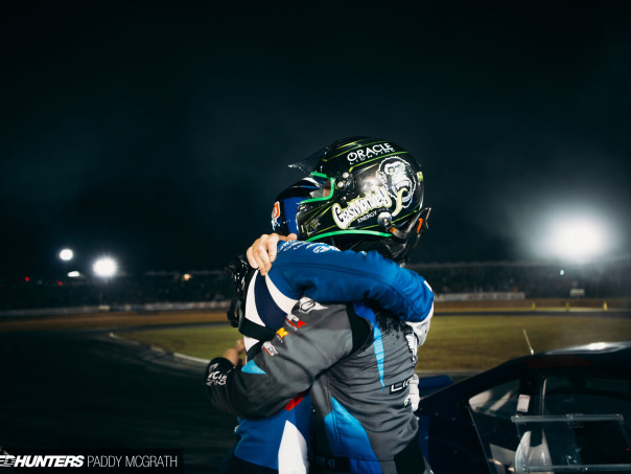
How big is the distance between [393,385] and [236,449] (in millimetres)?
526

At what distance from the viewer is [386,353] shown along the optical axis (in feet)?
5.24

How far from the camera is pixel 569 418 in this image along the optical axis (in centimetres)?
252

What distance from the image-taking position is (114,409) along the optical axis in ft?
27.7

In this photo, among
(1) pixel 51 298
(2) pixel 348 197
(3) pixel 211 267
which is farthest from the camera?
(3) pixel 211 267

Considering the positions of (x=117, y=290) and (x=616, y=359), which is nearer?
(x=616, y=359)

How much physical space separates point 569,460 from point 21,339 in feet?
74.8

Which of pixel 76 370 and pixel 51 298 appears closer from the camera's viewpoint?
pixel 76 370

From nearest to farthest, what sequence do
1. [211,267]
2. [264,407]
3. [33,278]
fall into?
[264,407] → [33,278] → [211,267]

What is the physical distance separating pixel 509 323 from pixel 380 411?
81.8 feet

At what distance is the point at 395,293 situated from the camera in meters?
1.51

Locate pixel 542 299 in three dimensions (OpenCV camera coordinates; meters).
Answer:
(18.22, 5.02, 42.54)

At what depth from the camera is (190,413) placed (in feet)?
26.8

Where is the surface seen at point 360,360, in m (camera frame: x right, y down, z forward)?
(0.13, 0.36, 1.56)

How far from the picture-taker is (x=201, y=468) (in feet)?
18.5

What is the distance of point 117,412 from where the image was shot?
8.22 meters

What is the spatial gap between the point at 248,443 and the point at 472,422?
212 centimetres

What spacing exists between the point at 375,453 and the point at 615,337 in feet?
59.1

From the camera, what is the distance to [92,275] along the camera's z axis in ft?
199

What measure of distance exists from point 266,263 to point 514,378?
2.39 m

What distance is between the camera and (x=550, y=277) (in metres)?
60.4

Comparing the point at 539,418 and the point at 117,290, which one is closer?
the point at 539,418

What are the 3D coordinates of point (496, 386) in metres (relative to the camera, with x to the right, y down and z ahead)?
(1.19, 0.98, 3.49)
